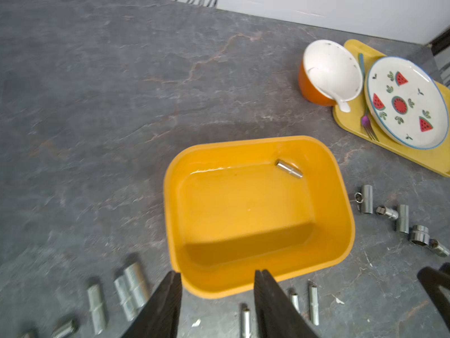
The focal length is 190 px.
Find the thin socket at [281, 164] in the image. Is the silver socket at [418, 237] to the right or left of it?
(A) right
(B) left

A

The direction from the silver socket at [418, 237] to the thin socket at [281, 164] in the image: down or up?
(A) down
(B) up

B

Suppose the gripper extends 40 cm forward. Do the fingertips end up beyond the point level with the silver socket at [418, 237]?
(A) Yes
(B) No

A

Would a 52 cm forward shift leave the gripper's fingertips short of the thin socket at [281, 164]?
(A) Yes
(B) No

B

